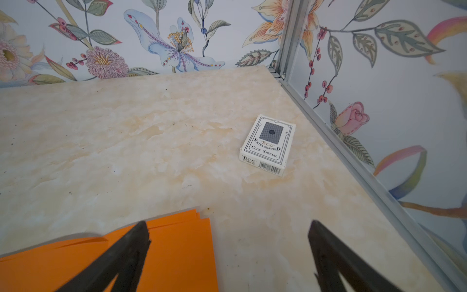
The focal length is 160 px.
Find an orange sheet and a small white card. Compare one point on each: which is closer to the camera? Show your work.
Orange sheet: at (179, 264), depth ≈ 15.5 cm
Small white card: at (265, 150), depth ≈ 24.1 cm
Comparison: 15.5 < 24.1
Answer: orange sheet
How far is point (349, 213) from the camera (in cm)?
19.8
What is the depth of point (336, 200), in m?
0.208
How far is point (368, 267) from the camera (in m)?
0.062
